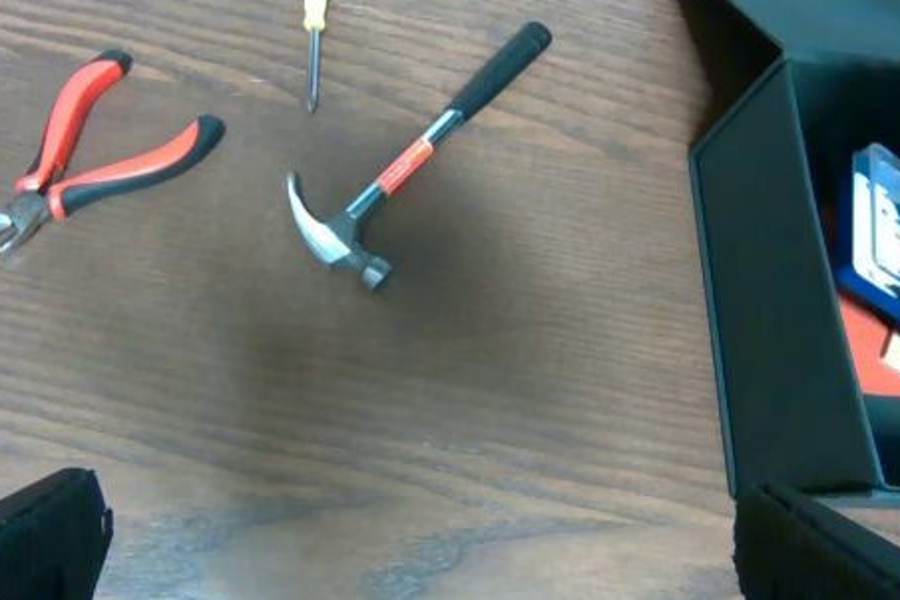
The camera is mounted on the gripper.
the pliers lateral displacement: Left 16.3cm.
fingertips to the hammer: 20.3cm.
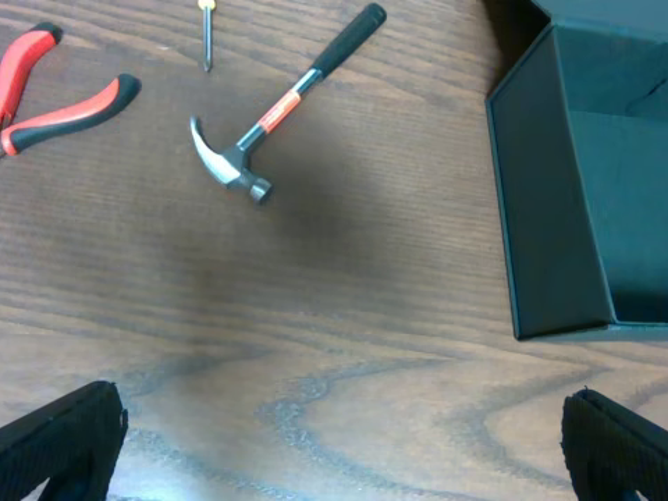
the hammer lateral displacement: Left 7.1cm.
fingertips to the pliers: 26.3cm.
